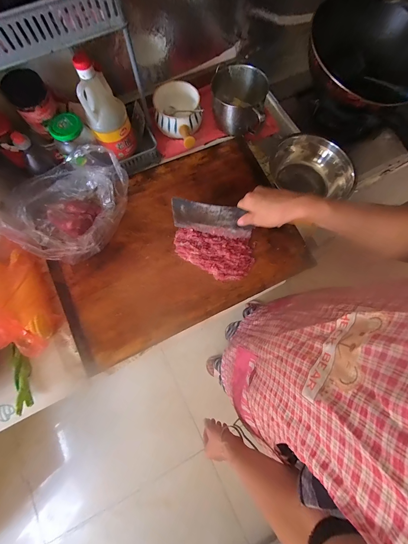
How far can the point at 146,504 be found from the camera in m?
1.17

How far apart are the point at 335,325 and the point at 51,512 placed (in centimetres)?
168.7

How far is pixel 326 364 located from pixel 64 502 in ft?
5.42

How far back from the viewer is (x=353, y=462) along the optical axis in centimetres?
18.0

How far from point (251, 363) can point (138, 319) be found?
252 millimetres

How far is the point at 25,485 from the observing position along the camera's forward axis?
3.850ft

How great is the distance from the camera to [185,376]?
1.30 metres

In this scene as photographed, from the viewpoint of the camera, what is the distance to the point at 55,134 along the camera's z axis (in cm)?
44.2

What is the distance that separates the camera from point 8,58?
30.4cm

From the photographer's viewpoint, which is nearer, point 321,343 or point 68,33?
point 321,343

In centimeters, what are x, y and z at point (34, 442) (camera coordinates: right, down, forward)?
(-97.0, 97.1, 129.6)

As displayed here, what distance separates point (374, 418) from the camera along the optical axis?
17.6 cm

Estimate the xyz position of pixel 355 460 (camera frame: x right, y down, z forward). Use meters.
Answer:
(0.119, 0.147, 0.179)

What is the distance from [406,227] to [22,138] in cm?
67.5

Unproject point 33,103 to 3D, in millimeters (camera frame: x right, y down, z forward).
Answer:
(-338, -334, 442)

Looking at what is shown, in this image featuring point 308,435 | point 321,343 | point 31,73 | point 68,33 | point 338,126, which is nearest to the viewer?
point 308,435

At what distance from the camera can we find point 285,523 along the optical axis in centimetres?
26.4

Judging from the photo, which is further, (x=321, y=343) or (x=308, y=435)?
(x=321, y=343)

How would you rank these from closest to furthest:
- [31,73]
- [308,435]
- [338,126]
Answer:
[308,435] → [31,73] → [338,126]

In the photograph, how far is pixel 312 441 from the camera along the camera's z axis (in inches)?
9.10

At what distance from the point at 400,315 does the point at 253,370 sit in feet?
0.95

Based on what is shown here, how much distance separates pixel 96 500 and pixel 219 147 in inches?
69.07

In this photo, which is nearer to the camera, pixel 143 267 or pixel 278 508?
pixel 278 508
